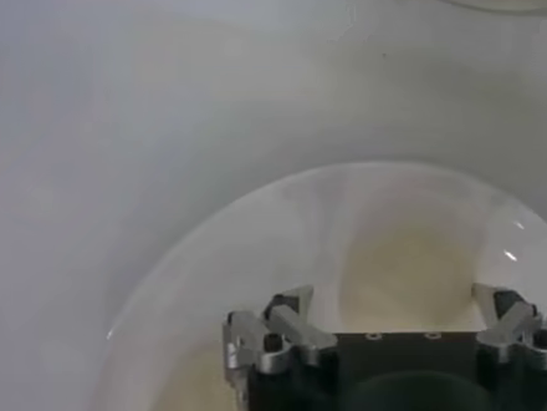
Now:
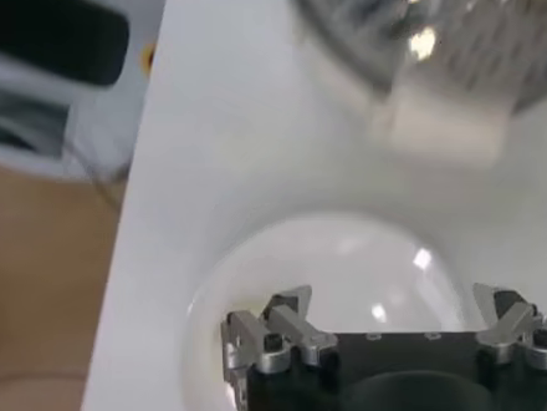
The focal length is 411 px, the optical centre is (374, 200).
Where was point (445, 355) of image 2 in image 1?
on the gripper
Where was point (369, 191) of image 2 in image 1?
[429, 122]
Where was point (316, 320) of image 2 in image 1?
hidden
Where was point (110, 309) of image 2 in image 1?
out of view
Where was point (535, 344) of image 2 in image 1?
on the gripper
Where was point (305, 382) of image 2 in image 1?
on the gripper
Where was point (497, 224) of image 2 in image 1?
out of view
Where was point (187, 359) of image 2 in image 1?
out of view
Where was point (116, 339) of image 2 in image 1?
out of view
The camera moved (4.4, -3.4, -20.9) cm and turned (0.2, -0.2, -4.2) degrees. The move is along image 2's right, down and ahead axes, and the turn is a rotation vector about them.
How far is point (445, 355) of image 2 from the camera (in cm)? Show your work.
Match in image 1: it moves with the camera, so can't triangulate
Depth ≈ 15.3 cm
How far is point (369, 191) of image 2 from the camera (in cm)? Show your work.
Match in image 1: (429, 122)
Lens distortion: small
Without the rotation = (429, 122) rotated by (-0.2, 0.2, 4.2) degrees = (436, 128)
Parallax in x = 436 - 369 = 67 px
Pixels from centre = 436 - 374 = 62 px
Depth = (focal length * move right - pixels from centre * move ahead) / parallax = (411 * 4.4 - 62 * (-20.9)) / 67 = (1808.4 - (-1295.8)) / 67 = 3104.2 / 67 = 46.3 cm
